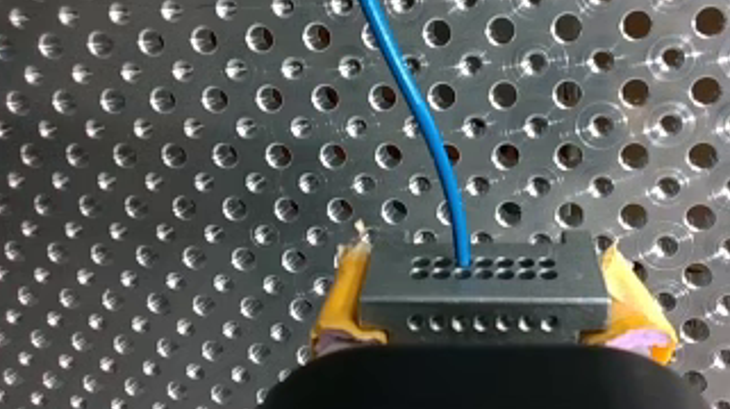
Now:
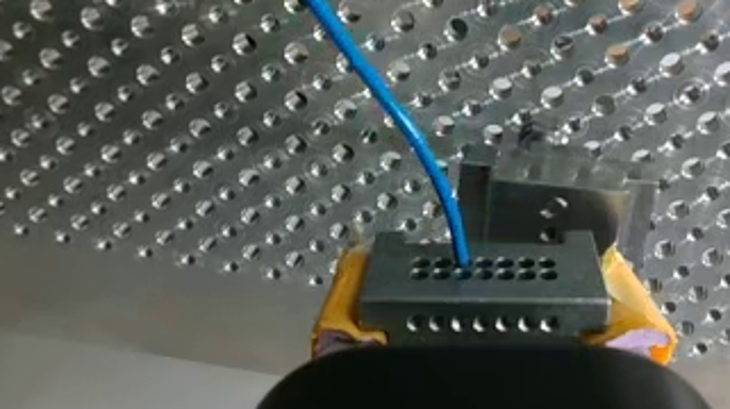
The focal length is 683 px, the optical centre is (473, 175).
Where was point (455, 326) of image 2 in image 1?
moved
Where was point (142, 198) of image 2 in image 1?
out of view
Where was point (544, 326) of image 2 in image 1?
moved
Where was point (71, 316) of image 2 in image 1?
out of view
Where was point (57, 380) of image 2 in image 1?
out of view
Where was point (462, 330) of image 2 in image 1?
moved
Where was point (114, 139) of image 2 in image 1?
out of view
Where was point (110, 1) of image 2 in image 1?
out of view
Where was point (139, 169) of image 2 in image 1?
out of view
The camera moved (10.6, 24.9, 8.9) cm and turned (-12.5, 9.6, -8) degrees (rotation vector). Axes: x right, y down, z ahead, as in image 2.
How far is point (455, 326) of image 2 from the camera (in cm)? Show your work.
In image 1: it moved, so can't triangulate
Depth by eye ≈ 10.8 cm
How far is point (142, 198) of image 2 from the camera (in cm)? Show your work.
In image 1: out of view, so can't triangulate
Depth by eye ≈ 30.6 cm
